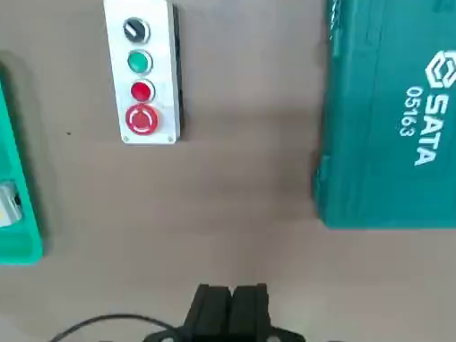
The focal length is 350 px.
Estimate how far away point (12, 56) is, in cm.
46.8
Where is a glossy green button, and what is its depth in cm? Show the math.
Position in the image: (139, 59)
Edges: (128, 61), (151, 61)
Size in pixels = 151 - 128 = 23 px
Physical size ≈ 2.7 cm
Distance = focal length × physical size / size in pixels = 350 × 2.7 / 23 = 41.1 cm
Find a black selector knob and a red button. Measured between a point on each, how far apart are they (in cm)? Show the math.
Black selector knob: pixel (137, 30), depth ≈ 38.6 cm
Red button: pixel (141, 115), depth ≈ 41.8 cm
Gap across the image ≈ 8.9 cm
Depth gap = 41.8 - 38.6 = 3.2 cm
Total distance = √(gap across the image² + depth gap²) = √(8.9² + 3.2²) = 9.5 cm
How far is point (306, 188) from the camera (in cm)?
55.3
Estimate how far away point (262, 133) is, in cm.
51.5
